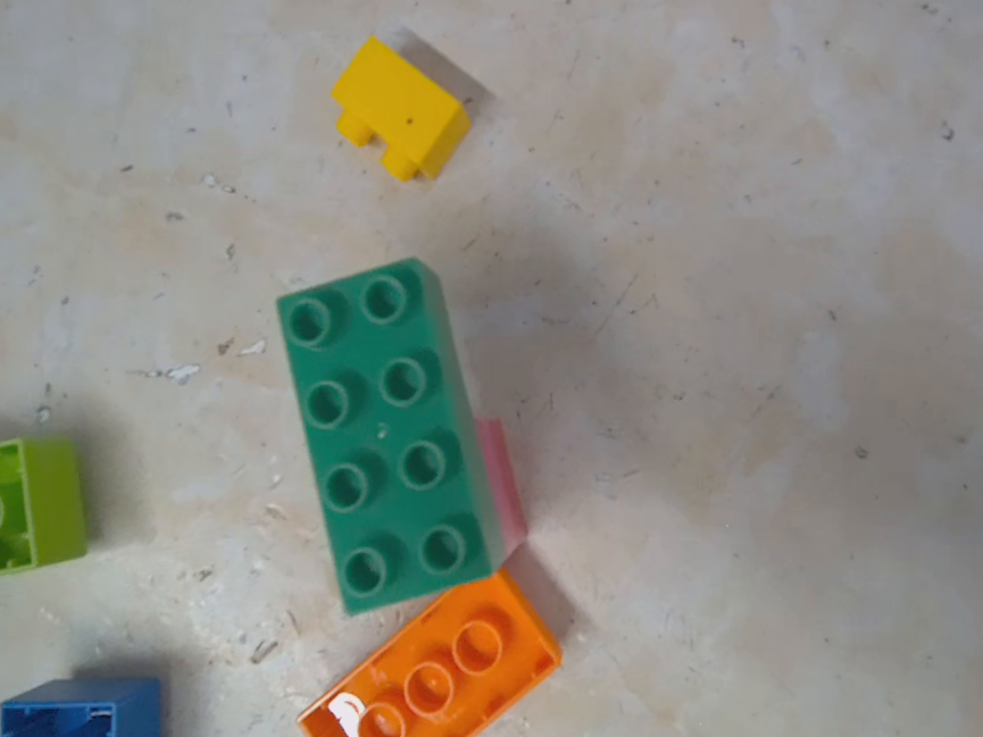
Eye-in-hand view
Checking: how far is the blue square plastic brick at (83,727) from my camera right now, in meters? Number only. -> 0.202
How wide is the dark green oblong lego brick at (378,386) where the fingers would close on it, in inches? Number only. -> 1.3
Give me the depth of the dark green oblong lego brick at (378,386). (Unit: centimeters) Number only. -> 15.8
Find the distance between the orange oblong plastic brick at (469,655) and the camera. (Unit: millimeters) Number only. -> 197
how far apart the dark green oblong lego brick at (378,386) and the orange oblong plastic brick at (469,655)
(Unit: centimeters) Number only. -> 7.8
